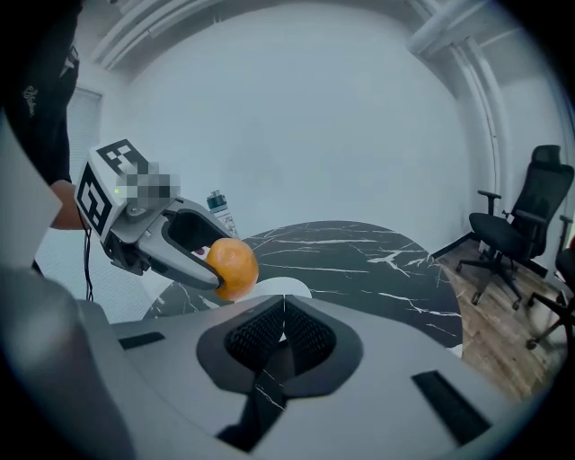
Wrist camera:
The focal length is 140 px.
| point [331, 141] depth (from camera) (meters) | 0.701 |
| depth to point [269, 249] (meters) | 0.502 |
| point [400, 148] to point [278, 128] dist (meters) | 0.812 |
| point [184, 270] camera depth (meters) | 0.109 |
| point [386, 199] depth (from camera) (meters) | 0.785 |
| farther from viewpoint point [304, 266] vs point [400, 148] | point [400, 148] |
